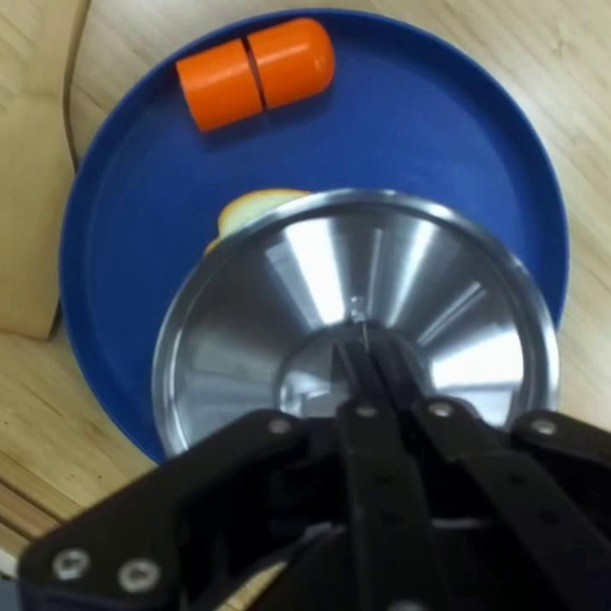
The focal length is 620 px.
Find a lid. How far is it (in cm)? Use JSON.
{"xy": [356, 272], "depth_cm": 17.4}
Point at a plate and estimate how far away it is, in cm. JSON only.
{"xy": [412, 126], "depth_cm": 30.8}
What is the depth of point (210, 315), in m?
0.180
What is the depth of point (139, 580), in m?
0.087
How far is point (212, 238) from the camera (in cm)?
31.8
